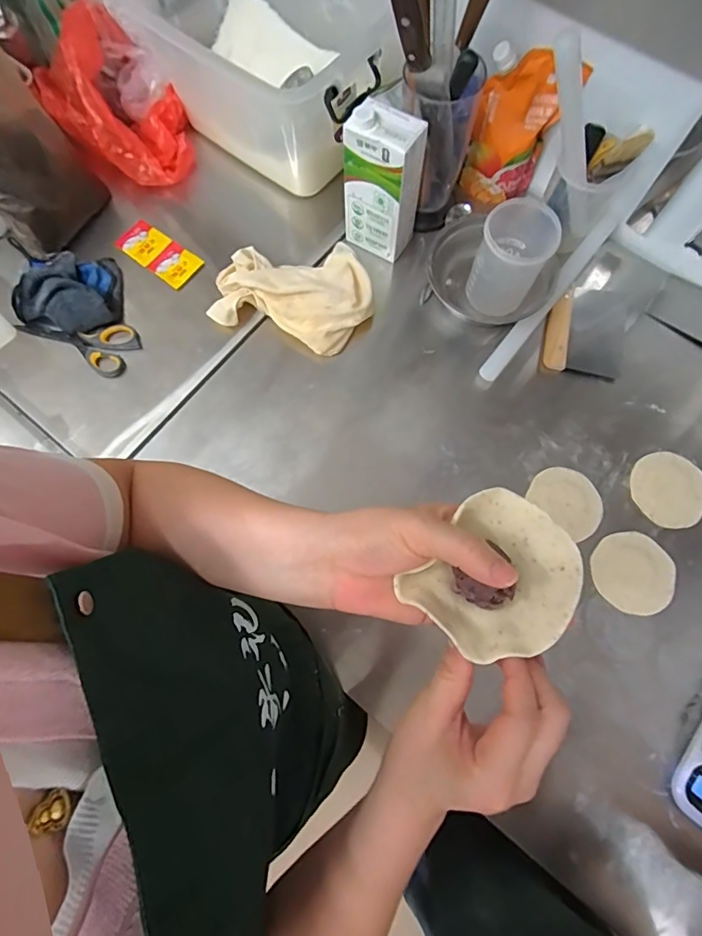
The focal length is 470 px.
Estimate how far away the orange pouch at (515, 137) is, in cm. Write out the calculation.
Endpoints: (532, 49), (495, 205)
True size ~ 23.7 cm
Apparent size = sqrt((532 - 495)**2 + (205 - 49)**2) = 160 px
Depth = focal length * true size / apparent size = 470 * 23.7 / 160 = 69.6 cm
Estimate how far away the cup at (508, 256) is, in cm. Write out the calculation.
Endpoints: (543, 202), (472, 308)
True size ~ 18.3 cm
Apparent size = sqrt((543 - 472)**2 + (308 - 202)**2) = 128 px
Depth = focal length * true size / apparent size = 470 * 18.3 / 128 = 67.2 cm
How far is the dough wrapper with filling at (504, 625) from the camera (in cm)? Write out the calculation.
Endpoints: (560, 527), (453, 646)
True size ~ 9.2 cm
Apparent size = sqrt((560 - 453)**2 + (646 - 527)**2) = 160 px
Depth = focal length * true size / apparent size = 470 * 9.2 / 160 = 27.0 cm
